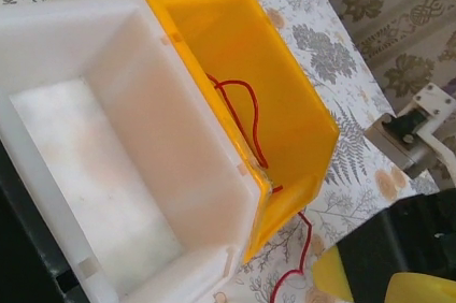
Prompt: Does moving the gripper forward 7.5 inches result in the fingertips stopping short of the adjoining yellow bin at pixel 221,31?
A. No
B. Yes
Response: B. Yes

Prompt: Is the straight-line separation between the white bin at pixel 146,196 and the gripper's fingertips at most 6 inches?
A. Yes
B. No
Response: B. No

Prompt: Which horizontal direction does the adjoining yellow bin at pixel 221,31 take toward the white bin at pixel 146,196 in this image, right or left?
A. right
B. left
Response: B. left

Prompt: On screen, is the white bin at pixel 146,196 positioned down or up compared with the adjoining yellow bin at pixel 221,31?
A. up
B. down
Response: B. down

